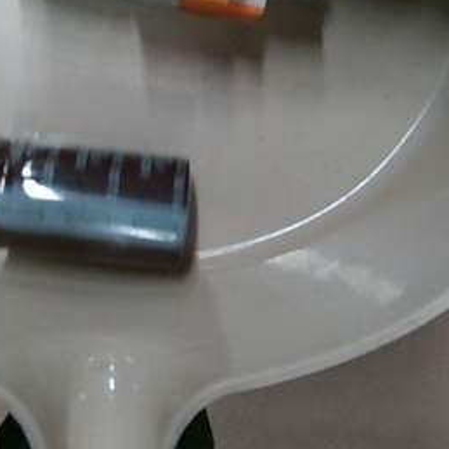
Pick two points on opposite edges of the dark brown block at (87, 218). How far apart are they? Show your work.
Actual size ≈ 3.0 cm
Opposite edges: (83, 260), (96, 150)
Size in the image = √((96 − 83)² + (260 − 150)²) = 111 px
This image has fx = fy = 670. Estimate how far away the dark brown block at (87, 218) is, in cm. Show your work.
Depth = focal length × actual size / size in the image = 670 × 3.0 / 111 = 18.1 cm
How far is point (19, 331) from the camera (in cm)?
16.1
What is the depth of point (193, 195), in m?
0.19
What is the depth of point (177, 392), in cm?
14.3
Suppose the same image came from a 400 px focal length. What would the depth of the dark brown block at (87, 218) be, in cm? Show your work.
Depth = focal length × actual size / size in the image = 400 × 3.0 / 111 = 10.8 cm
